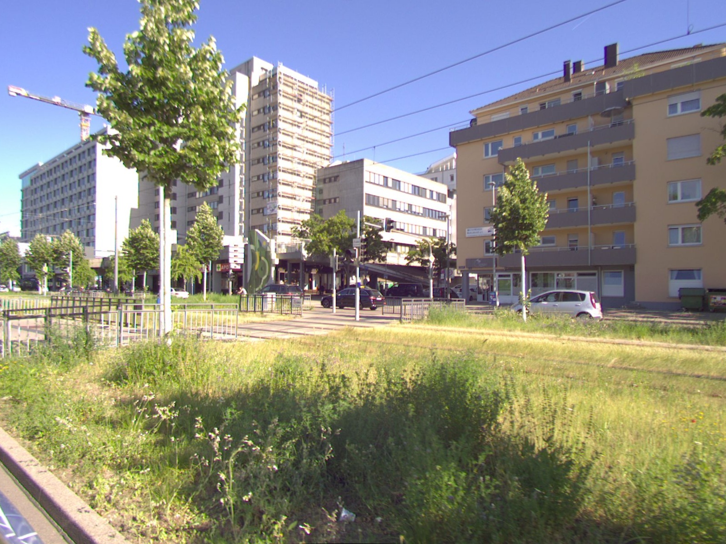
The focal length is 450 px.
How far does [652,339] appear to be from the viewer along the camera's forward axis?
11822mm

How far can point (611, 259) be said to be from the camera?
3172 cm

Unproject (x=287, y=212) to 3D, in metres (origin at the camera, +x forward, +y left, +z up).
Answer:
(73.68, 12.42, 9.48)

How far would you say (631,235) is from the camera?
3240cm

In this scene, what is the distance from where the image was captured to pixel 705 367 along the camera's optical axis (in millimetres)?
7941

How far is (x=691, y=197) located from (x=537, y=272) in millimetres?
11093

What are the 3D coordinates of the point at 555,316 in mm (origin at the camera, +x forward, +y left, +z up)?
(16544, -6929, -1557)

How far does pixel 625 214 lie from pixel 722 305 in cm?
777

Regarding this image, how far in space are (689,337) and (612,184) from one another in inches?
953

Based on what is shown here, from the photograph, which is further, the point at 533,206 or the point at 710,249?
the point at 710,249

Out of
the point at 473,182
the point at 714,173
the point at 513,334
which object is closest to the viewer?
the point at 513,334

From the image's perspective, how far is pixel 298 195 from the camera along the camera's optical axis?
244ft

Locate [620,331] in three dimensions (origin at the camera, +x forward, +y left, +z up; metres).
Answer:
(13.81, -7.71, -1.74)

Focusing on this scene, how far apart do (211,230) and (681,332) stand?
25.1m

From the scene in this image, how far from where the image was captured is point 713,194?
2405cm

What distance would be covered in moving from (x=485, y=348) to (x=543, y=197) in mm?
9143

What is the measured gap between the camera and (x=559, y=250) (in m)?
33.9

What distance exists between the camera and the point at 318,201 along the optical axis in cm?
7728

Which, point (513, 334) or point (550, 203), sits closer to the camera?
point (513, 334)

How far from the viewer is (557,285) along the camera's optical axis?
35.7 metres

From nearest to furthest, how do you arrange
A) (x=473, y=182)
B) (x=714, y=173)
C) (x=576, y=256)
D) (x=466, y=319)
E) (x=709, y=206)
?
1. (x=466, y=319)
2. (x=709, y=206)
3. (x=714, y=173)
4. (x=576, y=256)
5. (x=473, y=182)

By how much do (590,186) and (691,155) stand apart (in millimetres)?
6030

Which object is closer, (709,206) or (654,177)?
(709,206)
